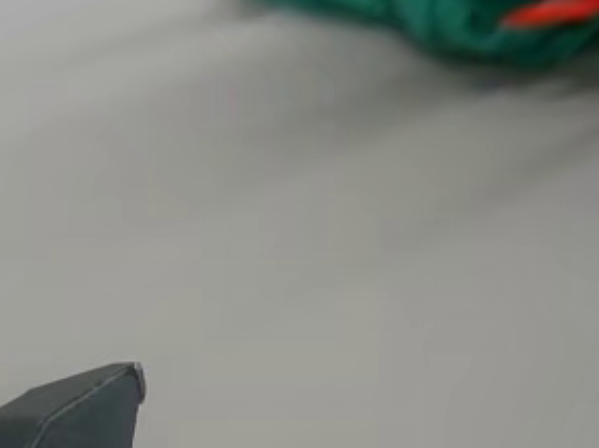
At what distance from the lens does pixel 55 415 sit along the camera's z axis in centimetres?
7.5

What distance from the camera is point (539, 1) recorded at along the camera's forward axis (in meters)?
0.362

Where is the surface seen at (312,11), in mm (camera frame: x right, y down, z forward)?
(6, -92, 373)

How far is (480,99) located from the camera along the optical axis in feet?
1.094

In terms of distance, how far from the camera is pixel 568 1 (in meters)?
0.352

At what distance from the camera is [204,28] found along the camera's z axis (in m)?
0.360

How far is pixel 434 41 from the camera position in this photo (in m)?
0.359

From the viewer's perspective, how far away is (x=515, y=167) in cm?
30.5

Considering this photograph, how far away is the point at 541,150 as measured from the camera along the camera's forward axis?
1.030 feet

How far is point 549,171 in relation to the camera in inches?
12.05
